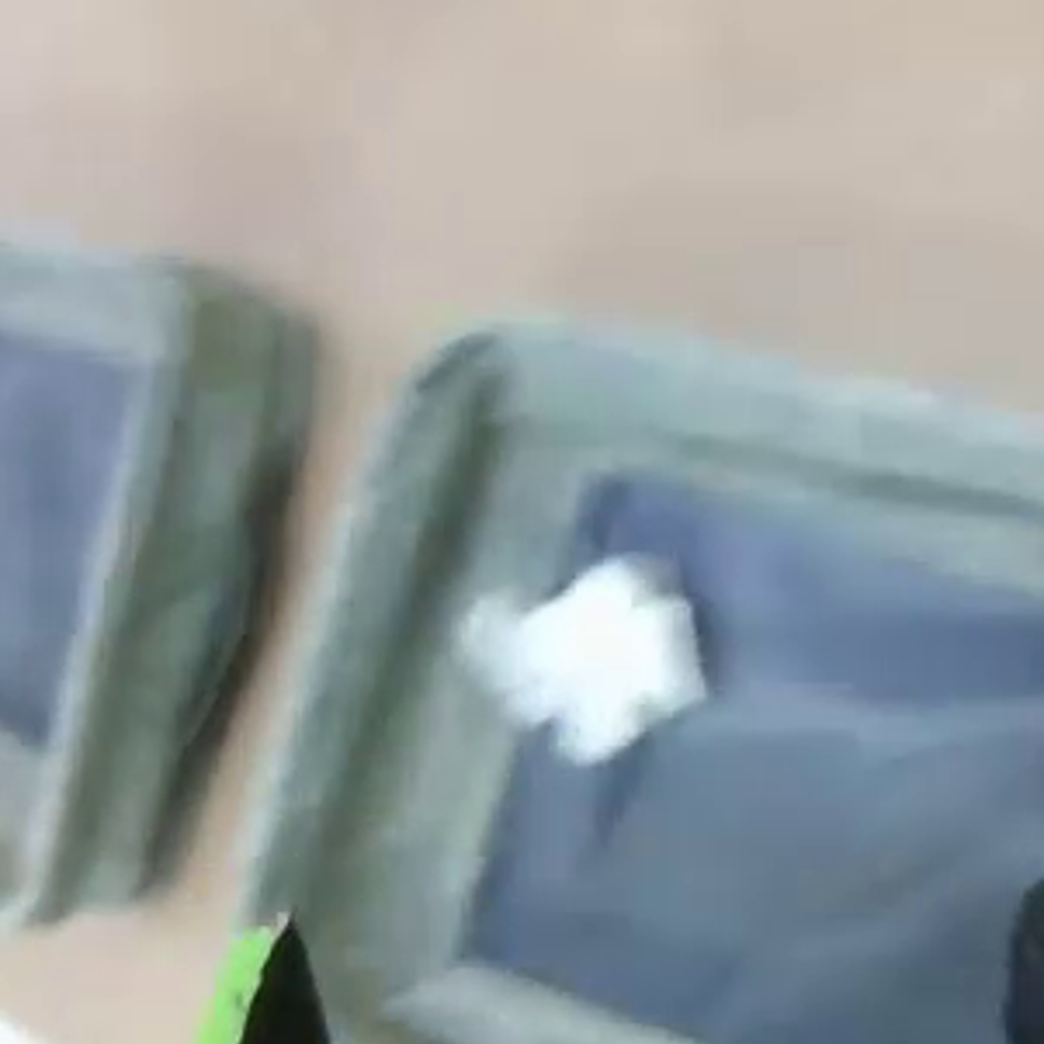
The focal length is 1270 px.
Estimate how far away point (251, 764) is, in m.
0.429
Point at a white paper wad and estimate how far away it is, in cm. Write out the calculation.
Pixel: (594, 657)
Edges: (561, 587), (617, 759)
Size in the image = sqrt((617 - 561)**2 + (759 - 587)**2) = 181 px
Real size ~ 5.2 cm
Distance = focal length * real size / size in the image = 1270 * 5.2 / 181 = 36.5 cm
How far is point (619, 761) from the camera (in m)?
0.370
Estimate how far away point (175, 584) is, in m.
0.390
